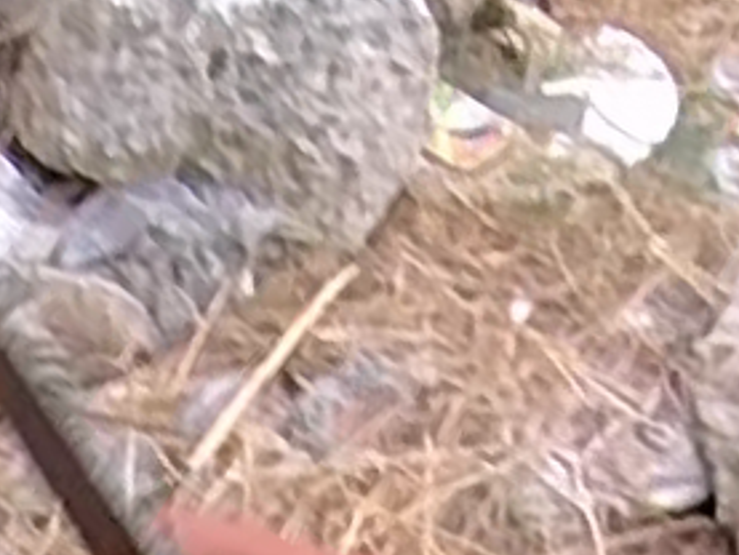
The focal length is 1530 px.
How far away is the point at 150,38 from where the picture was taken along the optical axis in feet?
3.880

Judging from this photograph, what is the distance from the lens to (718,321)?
3.749 ft

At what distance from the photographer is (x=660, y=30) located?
5.124 ft

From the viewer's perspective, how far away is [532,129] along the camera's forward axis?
140.1cm

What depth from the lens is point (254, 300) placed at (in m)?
1.188

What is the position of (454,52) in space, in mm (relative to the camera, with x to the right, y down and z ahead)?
(80, -212, 1432)

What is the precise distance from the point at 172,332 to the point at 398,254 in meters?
0.214

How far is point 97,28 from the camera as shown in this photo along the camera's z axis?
1239 millimetres

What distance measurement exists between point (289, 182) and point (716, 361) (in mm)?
353

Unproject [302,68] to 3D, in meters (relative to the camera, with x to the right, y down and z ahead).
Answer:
(-0.051, -0.162, 1.171)

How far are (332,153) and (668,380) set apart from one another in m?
0.312

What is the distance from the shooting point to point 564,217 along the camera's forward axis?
4.247 feet

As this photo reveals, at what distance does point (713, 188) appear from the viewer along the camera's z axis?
135.1cm

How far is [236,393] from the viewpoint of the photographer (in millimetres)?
1091

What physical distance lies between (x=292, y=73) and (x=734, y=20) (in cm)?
60.1

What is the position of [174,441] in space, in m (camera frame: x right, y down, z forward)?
(-0.133, 0.112, 1.048)
